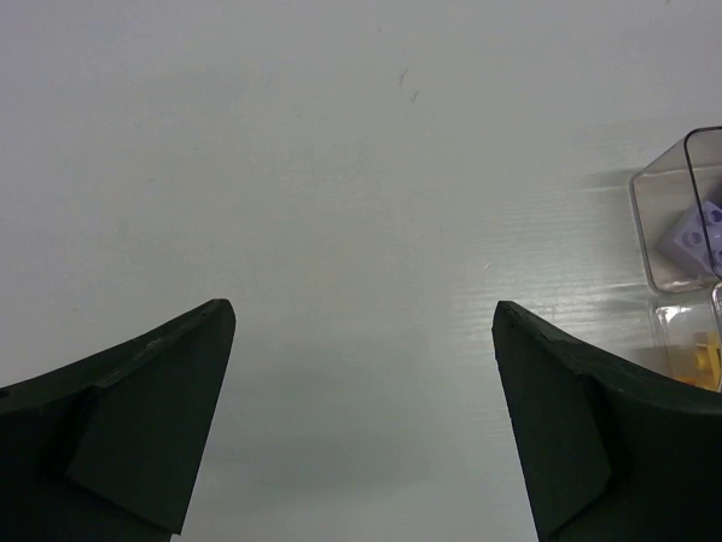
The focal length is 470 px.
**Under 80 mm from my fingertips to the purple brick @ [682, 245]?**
No

